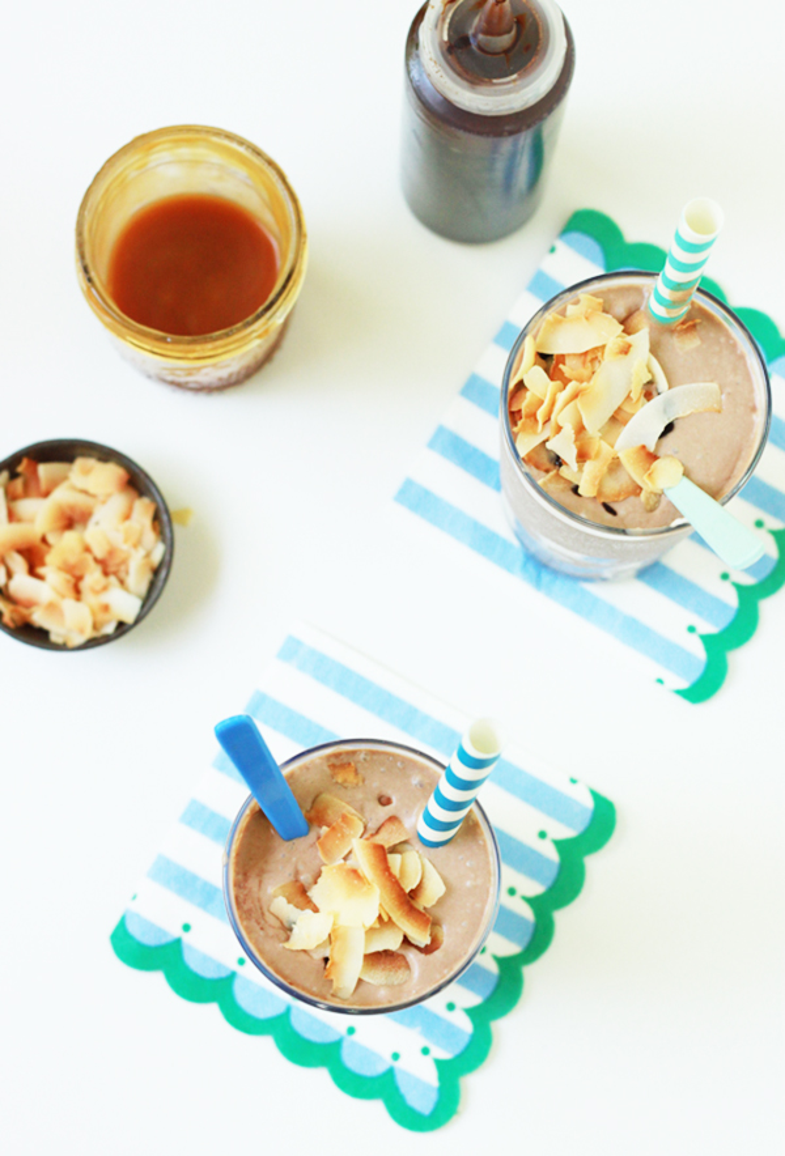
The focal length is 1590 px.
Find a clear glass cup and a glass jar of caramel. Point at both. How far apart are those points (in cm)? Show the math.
Clear glass cup: pixel (576, 530), depth ≈ 48.4 cm
Glass jar of caramel: pixel (191, 255), depth ≈ 54.2 cm
Gap in the image plane ≈ 15.7 cm
Depth gap = 54.2 − 48.4 = 5.8 cm
Straight-line distance = √(gap in the image plane² + depth gap²) = √(15.7² + 5.8²) = 16.7 cm
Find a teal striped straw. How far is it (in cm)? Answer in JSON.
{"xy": [686, 260], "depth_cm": 43.6}
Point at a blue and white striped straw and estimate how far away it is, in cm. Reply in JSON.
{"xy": [459, 783], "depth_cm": 43.1}
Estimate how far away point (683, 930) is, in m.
0.541
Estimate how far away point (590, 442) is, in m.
0.476
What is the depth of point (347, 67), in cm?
56.4
